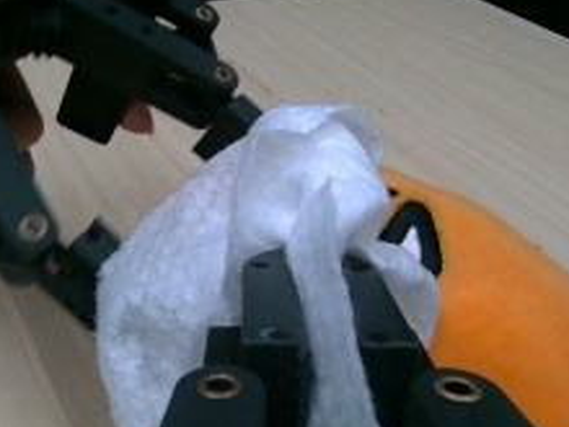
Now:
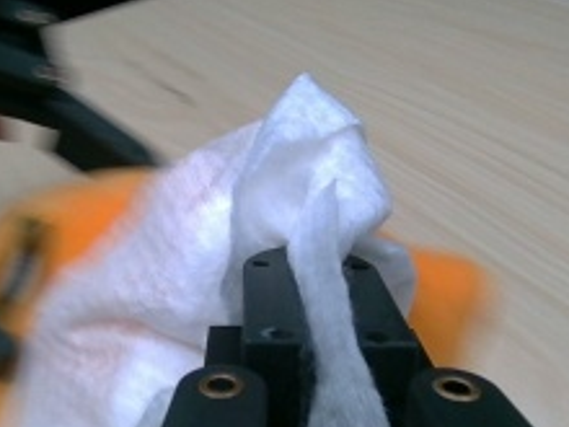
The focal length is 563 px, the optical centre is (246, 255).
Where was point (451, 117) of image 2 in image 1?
[526, 176]
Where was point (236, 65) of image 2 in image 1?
[307, 86]
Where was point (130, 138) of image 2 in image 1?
moved
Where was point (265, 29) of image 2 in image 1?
[335, 52]
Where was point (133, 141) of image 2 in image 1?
moved
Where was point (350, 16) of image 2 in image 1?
[421, 53]
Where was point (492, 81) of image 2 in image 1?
[566, 145]
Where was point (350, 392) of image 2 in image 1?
moved
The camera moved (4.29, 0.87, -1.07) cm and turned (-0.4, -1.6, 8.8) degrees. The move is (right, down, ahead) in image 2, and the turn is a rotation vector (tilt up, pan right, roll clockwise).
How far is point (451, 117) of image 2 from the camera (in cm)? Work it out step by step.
Match in image 1: (526, 176)
Lens distortion: small
Without the rotation = (526, 176) rotated by (0.4, 1.6, -8.8) degrees = (530, 127)
Disparity in x = 530 - 451 = 79 px
Pixels from centre = 530 - 246 = 284 px
Depth = (focal length × move right - pixels from centre × move ahead) / disparity = (563 × 4.29 - 284 × (-1.07)) / 79 = (2415.27 - (-303.88)) / 79 = 2719.15 / 79 = 34.4 cm
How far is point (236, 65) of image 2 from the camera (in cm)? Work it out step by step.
Match in image 1: (307, 86)
Lens distortion: small
Without the rotation = (307, 86) rotated by (0.4, 1.6, -8.8) degrees = (296, 73)
Disparity in x = 296 - 236 = 60 px
Pixels from centre = 296 - 246 = 50 px
Depth = (focal length × move right - pixels from centre × move ahead) / disparity = (563 × 4.29 - 50 × (-1.07)) / 60 = (2415.27 - (-53.5)) / 60 = 2468.77 / 60 = 41.1 cm
